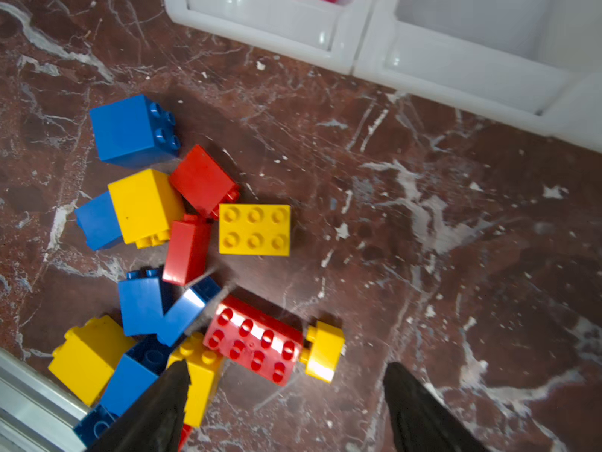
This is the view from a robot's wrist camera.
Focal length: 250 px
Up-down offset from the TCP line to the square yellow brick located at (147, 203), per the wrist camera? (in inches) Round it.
Around 1 inch up, I think.

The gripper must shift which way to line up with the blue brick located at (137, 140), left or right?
Hmm, left.

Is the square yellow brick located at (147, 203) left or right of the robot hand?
I'd say left.

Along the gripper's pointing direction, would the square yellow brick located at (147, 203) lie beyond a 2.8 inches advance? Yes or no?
yes

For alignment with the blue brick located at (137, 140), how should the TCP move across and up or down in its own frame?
Move 3.6 inches left and 2.4 inches up.

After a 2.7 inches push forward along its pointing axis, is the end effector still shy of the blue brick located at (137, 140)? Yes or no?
yes

